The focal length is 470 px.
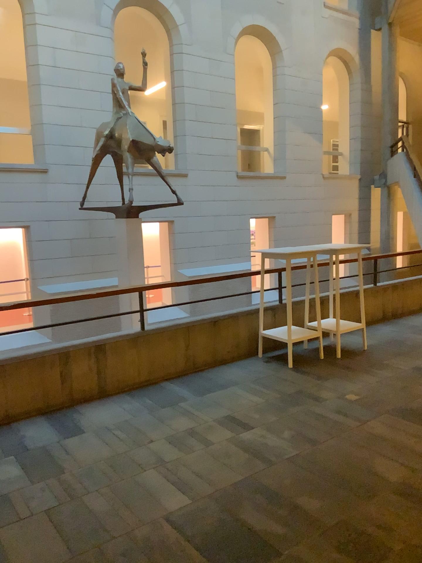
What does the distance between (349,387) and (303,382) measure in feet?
1.35

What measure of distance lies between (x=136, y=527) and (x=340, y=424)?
169cm

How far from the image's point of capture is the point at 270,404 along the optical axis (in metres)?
3.81

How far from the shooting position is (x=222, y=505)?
2.51 m

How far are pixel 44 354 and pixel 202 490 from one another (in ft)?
6.19

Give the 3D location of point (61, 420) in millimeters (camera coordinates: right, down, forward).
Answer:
(-1164, 1134, 3658)

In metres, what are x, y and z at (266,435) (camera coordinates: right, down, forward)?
(0.39, 1.12, 3.28)

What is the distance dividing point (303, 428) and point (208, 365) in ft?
5.53

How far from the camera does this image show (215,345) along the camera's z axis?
4.92 m

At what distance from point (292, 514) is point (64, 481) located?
53.0 inches

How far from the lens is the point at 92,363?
4121 millimetres

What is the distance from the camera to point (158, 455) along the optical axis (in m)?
3.05

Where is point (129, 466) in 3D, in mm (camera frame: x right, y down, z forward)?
(-505, 1198, 2930)

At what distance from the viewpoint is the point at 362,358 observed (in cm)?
483

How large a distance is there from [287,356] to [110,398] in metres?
1.78

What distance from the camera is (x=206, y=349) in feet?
15.9

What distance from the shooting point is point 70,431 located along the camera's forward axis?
344 centimetres

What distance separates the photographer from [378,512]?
2.39 m
